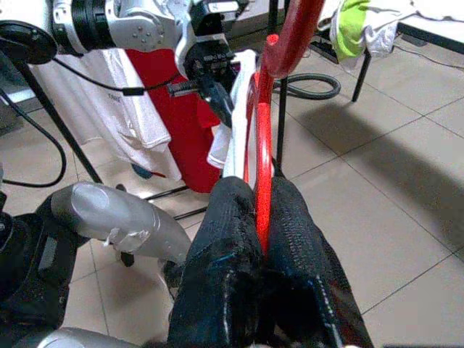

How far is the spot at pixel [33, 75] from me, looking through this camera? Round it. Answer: 74 cm.
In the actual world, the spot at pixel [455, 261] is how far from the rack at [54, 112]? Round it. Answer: 131 cm.
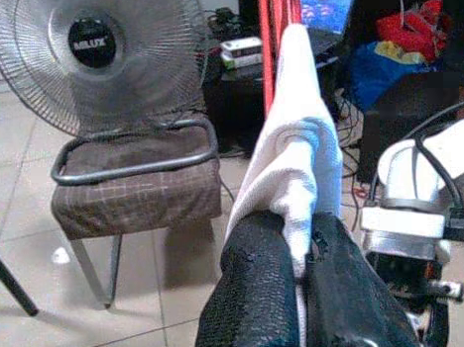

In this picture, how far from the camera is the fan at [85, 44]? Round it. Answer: 90 cm.
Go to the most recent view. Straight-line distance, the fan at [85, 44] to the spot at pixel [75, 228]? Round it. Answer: 44 cm.
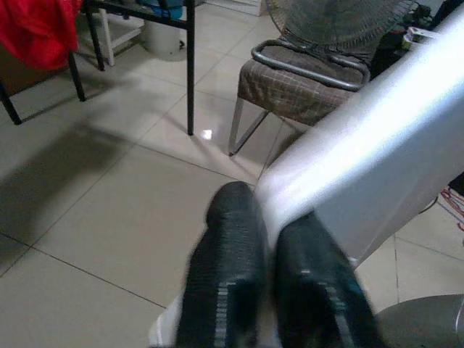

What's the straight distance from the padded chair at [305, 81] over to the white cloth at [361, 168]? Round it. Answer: 99 cm.
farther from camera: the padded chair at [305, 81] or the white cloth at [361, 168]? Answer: The padded chair.
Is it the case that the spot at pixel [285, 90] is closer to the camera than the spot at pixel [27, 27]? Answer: No.
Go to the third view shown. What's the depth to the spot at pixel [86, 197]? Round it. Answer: 106 cm.
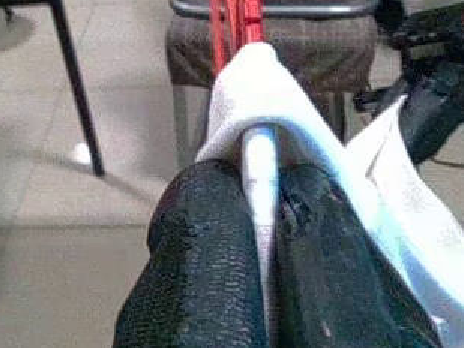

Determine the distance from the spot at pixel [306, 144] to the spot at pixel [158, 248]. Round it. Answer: 3 cm.
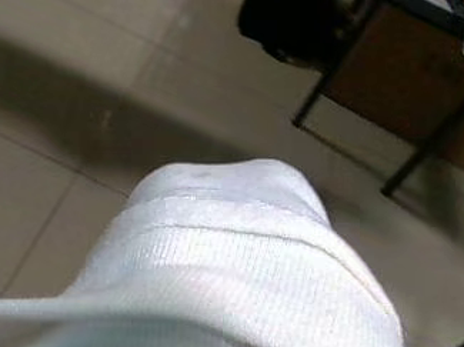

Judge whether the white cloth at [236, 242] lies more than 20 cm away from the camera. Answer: No.
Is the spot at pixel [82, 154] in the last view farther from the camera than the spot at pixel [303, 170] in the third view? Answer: Yes.
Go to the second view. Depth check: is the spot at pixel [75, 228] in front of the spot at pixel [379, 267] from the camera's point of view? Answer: No.
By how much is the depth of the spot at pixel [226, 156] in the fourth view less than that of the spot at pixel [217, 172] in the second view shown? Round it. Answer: 96 cm.
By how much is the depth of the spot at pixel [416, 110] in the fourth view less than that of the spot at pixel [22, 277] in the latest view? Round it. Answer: 69 cm.
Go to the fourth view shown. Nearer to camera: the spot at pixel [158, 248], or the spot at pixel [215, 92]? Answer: The spot at pixel [158, 248].
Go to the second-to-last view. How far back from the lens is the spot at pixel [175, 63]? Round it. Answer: 123 cm.
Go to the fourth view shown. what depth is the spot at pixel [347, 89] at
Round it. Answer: 125 cm.
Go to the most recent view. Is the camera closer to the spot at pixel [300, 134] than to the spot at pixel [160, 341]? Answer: No.
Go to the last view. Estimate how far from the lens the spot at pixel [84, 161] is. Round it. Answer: 121 cm.
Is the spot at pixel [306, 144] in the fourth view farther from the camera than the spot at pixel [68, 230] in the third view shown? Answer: No.
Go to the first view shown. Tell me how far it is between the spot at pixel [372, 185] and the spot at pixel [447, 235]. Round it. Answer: 30 cm.
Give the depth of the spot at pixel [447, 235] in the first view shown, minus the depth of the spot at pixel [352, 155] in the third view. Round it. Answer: 93 cm.
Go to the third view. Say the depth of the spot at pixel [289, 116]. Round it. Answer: 106 cm.
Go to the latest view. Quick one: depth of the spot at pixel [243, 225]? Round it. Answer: 9 cm.
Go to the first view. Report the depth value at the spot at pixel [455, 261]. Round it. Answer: 95 cm.
